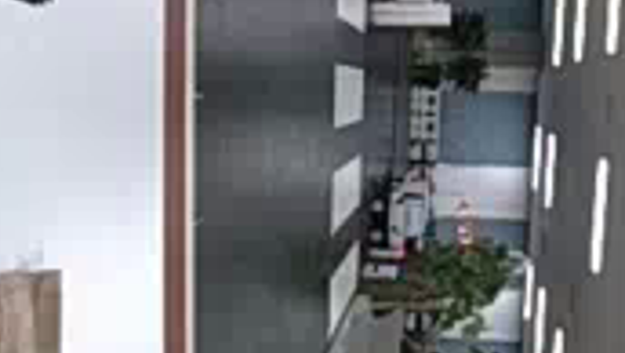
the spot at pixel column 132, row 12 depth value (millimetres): 555
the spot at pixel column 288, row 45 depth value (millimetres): 4977
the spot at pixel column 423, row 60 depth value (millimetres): 10135
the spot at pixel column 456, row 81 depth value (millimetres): 10095
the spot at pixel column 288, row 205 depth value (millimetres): 5162
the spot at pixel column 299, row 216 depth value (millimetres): 5546
